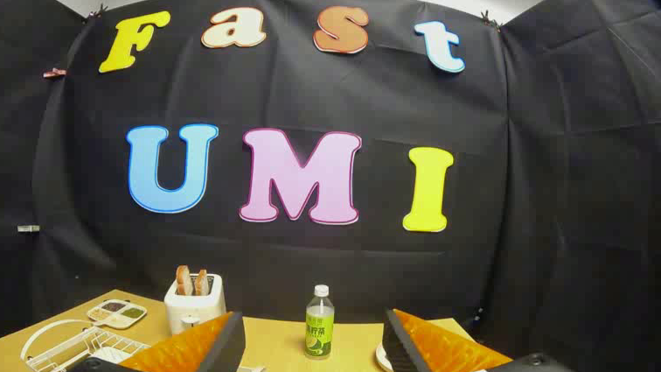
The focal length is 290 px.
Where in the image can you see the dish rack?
[73, 349]

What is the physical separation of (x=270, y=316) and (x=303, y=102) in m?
0.737

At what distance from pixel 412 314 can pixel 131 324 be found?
2.757ft

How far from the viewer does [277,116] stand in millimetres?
801

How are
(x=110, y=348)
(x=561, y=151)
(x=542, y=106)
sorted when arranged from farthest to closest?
1. (x=542, y=106)
2. (x=561, y=151)
3. (x=110, y=348)

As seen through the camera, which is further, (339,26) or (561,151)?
(339,26)

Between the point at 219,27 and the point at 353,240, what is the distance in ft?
3.072

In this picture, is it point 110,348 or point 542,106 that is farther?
point 542,106

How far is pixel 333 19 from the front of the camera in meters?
0.856

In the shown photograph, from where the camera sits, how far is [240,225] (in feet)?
2.508

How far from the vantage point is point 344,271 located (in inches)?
31.39

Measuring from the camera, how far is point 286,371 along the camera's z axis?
1.510 feet

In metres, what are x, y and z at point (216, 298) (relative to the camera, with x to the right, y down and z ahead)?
(-0.233, 0.261, 0.511)

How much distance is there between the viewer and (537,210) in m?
0.775

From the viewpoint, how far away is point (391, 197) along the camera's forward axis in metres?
0.834

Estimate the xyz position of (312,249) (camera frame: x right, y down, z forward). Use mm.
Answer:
(-50, 206, 788)

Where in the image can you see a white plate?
(384, 359)

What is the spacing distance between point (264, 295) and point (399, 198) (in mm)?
517

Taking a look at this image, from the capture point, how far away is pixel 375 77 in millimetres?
856
